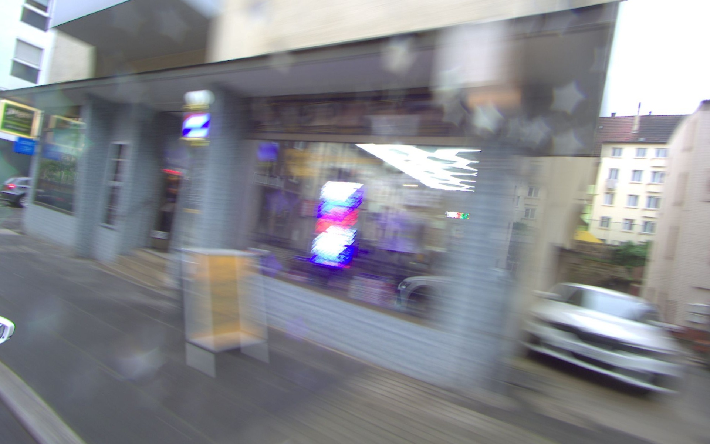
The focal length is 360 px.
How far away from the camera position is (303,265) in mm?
4894

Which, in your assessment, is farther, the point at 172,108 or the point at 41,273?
the point at 172,108

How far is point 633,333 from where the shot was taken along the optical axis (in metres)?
5.42

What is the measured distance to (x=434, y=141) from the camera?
3975 millimetres

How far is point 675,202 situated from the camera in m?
20.6

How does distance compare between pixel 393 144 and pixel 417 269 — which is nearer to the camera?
pixel 393 144

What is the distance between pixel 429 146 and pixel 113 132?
720cm

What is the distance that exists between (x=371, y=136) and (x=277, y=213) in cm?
351

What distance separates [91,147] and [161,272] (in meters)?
3.26

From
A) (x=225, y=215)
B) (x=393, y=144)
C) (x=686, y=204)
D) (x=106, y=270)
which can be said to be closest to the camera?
(x=393, y=144)

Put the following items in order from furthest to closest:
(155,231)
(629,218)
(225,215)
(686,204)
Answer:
(629,218)
(686,204)
(155,231)
(225,215)

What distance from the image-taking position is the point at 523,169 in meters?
3.56

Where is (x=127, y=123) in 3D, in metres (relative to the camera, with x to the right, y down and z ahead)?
(-4.74, -2.16, 7.56)

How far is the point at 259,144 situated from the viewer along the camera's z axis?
586 cm

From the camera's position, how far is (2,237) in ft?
30.3

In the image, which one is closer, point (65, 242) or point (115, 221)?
point (115, 221)

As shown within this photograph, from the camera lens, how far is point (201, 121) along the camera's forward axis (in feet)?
16.9

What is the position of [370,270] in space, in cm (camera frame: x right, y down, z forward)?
(16, 44, 430)

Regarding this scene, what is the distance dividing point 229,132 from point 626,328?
6.72 meters

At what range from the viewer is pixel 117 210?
7388mm

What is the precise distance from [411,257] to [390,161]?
413 centimetres

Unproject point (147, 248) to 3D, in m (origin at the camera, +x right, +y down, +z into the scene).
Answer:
(-4.45, 0.33, 7.76)

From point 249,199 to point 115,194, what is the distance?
374 centimetres
